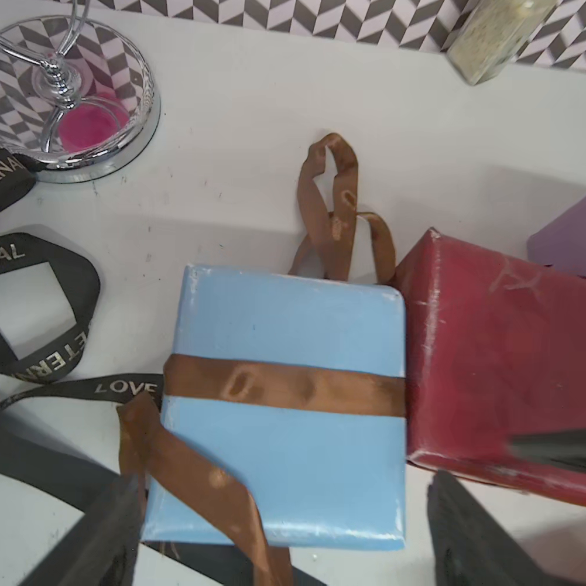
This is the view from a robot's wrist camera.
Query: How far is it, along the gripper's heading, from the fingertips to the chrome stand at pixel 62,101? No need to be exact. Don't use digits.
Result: two hundred eighty-nine millimetres
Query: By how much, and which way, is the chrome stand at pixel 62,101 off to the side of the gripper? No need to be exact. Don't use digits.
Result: left one hundred sixty-two millimetres
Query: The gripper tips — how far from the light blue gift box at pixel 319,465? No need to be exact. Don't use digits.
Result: one hundred thirty-four millimetres
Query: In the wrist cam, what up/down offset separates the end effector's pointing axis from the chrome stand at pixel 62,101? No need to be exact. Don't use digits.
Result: up forty-three millimetres
